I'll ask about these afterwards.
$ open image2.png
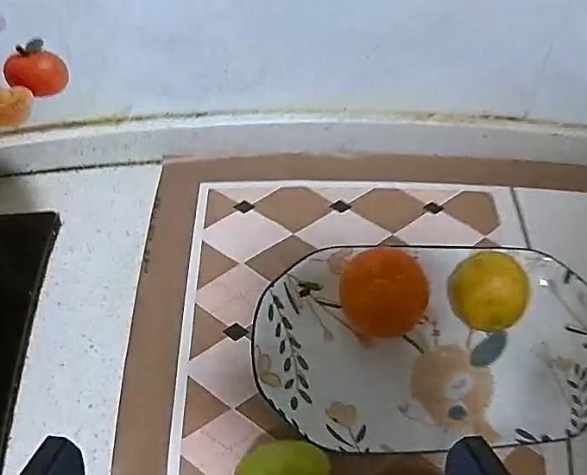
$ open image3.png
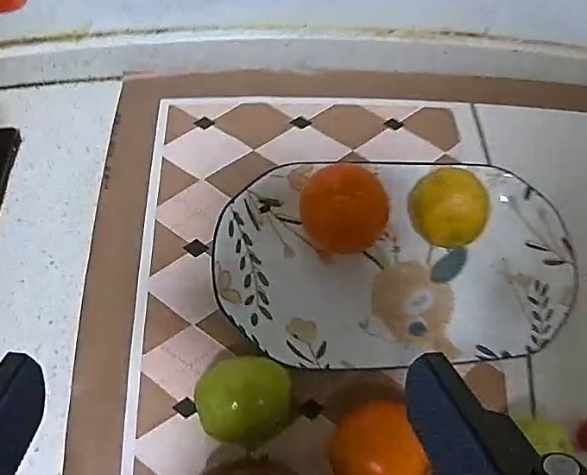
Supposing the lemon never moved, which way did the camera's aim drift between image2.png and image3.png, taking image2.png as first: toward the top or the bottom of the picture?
The bottom
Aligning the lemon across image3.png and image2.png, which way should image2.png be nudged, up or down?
Up
